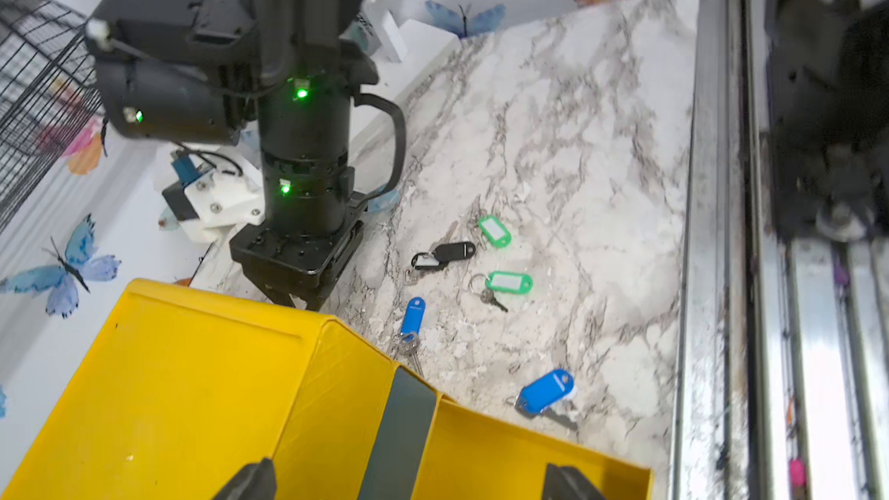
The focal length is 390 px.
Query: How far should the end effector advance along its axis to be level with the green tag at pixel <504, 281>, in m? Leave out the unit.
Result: 0.281
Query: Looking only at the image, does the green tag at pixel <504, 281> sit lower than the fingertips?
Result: no
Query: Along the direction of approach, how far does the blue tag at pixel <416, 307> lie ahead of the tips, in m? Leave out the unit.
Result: 0.299
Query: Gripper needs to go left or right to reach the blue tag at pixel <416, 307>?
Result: right
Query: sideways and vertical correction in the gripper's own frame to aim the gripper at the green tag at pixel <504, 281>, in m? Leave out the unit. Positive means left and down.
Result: [-0.102, 0.109]
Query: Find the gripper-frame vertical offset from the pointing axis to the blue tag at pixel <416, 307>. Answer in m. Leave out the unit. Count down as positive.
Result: 0.150
